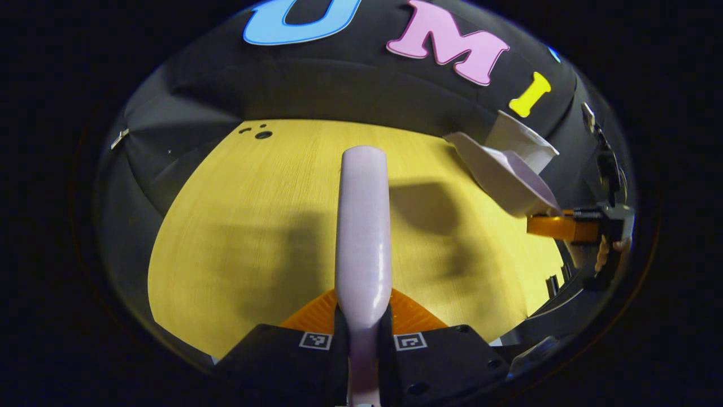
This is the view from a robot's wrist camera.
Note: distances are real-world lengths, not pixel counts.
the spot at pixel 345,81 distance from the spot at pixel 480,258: 24 inches
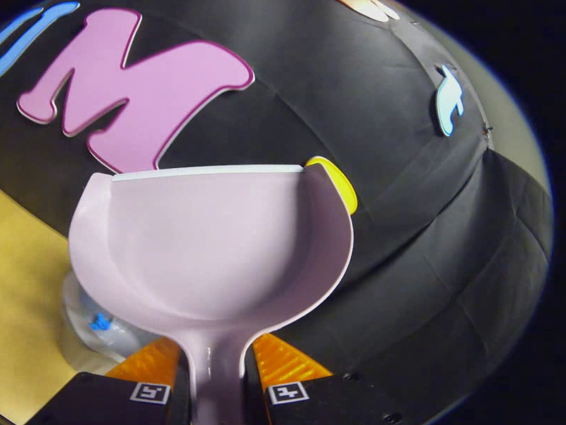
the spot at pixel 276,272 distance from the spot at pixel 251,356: 3 inches
